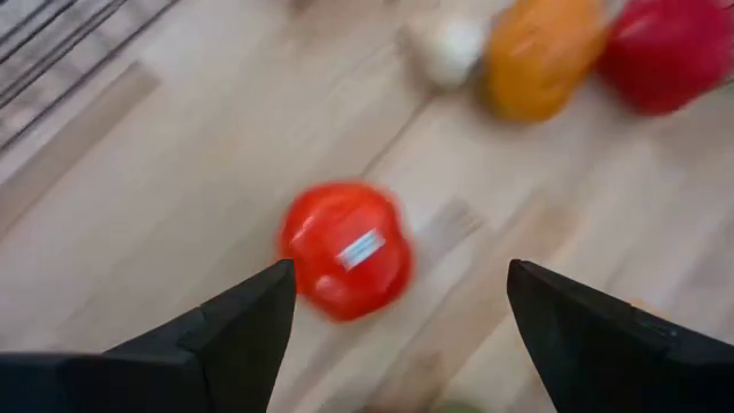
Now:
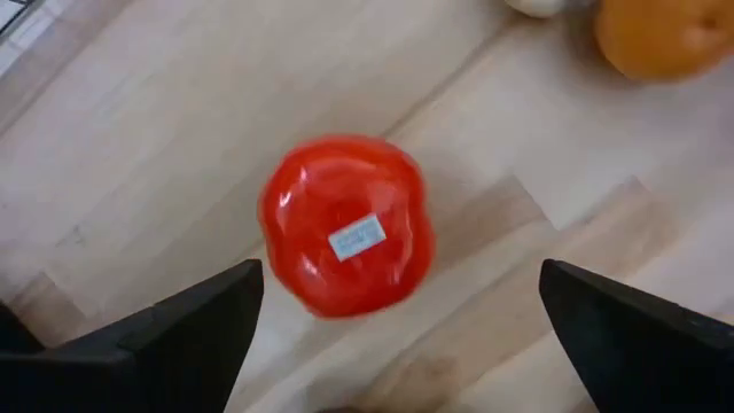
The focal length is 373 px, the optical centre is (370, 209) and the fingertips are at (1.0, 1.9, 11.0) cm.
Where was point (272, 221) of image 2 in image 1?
[291, 249]
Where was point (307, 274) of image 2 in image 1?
[325, 284]
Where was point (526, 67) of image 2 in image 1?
[447, 125]
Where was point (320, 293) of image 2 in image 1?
[335, 298]
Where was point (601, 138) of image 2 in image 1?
[509, 164]
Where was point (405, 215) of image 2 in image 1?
[389, 231]
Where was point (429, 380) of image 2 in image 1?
[425, 373]
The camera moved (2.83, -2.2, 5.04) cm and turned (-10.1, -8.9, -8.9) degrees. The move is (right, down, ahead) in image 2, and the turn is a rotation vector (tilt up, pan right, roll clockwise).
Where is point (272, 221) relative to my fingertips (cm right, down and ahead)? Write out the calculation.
Same point in image 1: (291, 249)
Lens distortion: small
With the camera's turn undone = (291, 249) rotated by (10.1, 8.9, 8.9) degrees = (350, 175)
Shift in x = 350 - 272 = 78 px
Pixels from centre = 350 - 370 = -20 px
Depth = (focal length × move right - pixels from centre × move ahead) / shift = (373 × 2.83 - (-20) × 5.04) / 78 = (1055.59 - (-100.8)) / 78 = 1156.39 / 78 = 14.8 cm
Right of the camera = (x - centre x) × depth / focal length = (272 - 370) × 14.8 / 373 = -3.9 cm
Down from the camera = (y - centre y) × depth / focal length = (221 - 209) × 14.8 / 373 = 0.5 cm
Offset = (right, down, depth) - fingertips = (-3.9, 0.5, 14.8) - (1.0, 1.9, 11.0) = (-4.9, -1.4, 3.8) cm
Is that point where the fingertips would close? no
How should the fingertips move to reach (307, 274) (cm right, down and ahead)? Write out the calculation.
Same point in image 1: (325, 284)
Lens distortion: small
With the camera's turn undone = (325, 284) rotated by (10.1, 8.9, 8.9) degrees = (378, 214)
Shift in x = 378 - 307 = 71 px
Pixels from centre = 378 - 370 = 8 px
Depth = (focal length × move right - pixels from centre × move ahead) / shift = (373 × 2.83 - 8 × 5.04) / 71 = (1055.59 - 40.32) / 71 = 1015.27 / 71 = 14.3 cm
Right of the camera = (x - centre x) × depth / focal length = (307 - 370) × 14.3 / 373 = -2.4 cm
Down from the camera = (y - centre y) × depth / focal length = (274 - 209) × 14.3 / 373 = 2.5 cm
Offset = (right, down, depth) - fingertips = (-2.4, 2.5, 14.3) - (1.0, 1.9, 11.0) = (-3.4, 0.6, 3.3) cm
Is that point where the fingertips would close? no
